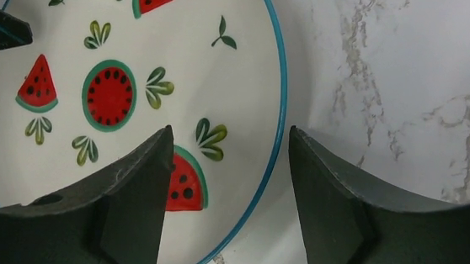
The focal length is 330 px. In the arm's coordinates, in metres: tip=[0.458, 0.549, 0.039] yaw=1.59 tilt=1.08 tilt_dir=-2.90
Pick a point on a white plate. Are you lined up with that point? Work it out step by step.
White plate: at (194, 44)
Going straight down, the gripper lands at: (237, 136)
Error right in the image ≈ -0.023 m
Error up in the image ≈ 0.047 m
Image right, in the arm's axes = (cos(yaw), sin(yaw)) = (cos(1.59), sin(1.59)) = (-0.019, 1.000)
Image up, in the arm's axes = (-sin(yaw), cos(yaw)) = (-1.000, -0.019)
Move = error right × image right + error up × image up = -0.023 × (-0.019, 1.000) + 0.047 × (-1.000, -0.019) = (-0.047, -0.024) m
New position = tip + move = (0.458, 0.549) + (-0.047, -0.024) = (0.411, 0.525) m
Length of the move = √((-0.047)² + (-0.024)²) = 0.053 m
Lined up (within 0.02 m)? 0.053 ≥ 0.02, so no
